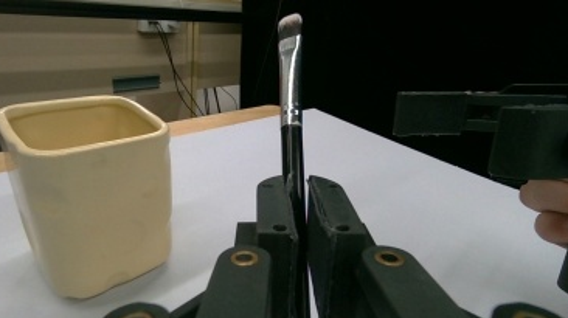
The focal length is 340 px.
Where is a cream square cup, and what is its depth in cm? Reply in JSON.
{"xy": [98, 245], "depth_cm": 20.0}
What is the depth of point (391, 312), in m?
0.058
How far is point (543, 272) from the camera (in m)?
0.301
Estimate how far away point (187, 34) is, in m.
1.453
